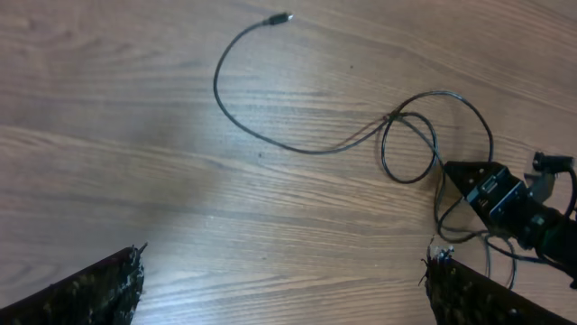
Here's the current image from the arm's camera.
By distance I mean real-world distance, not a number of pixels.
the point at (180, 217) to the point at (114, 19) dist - 0.260 m
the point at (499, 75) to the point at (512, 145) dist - 0.140 m
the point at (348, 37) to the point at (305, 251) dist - 0.335 m
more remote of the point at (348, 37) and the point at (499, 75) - the point at (499, 75)
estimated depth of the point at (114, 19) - 0.352 m
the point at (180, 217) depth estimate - 0.396 m
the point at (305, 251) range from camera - 0.456 m
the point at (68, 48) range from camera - 0.341 m
